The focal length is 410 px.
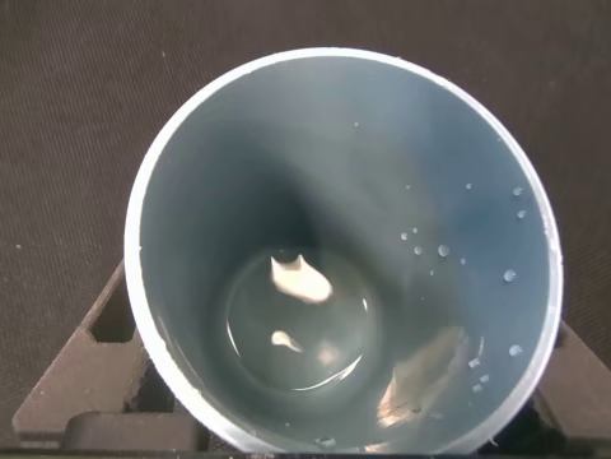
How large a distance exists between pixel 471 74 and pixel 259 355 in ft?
0.58

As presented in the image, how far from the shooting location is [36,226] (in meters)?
0.17

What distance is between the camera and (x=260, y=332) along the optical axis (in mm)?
174

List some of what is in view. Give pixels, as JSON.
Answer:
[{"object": "little water", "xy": [297, 325]}]

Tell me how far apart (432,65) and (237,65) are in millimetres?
100

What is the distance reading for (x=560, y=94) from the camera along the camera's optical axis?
0.22 meters

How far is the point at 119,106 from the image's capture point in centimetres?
19.3

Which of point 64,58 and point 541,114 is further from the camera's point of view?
point 541,114

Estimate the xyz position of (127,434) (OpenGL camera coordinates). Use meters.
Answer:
(-0.043, -0.050, -0.097)

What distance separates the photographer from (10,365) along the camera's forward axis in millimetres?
158

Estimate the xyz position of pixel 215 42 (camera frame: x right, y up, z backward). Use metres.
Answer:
(-0.046, 0.094, -0.207)

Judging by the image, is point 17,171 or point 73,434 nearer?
point 73,434

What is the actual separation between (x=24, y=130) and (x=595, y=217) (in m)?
0.27

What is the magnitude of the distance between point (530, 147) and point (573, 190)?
29 mm

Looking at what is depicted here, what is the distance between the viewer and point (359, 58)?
0.11m

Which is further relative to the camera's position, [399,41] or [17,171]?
[399,41]

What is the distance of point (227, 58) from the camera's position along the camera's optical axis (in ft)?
0.67

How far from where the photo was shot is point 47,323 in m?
0.16
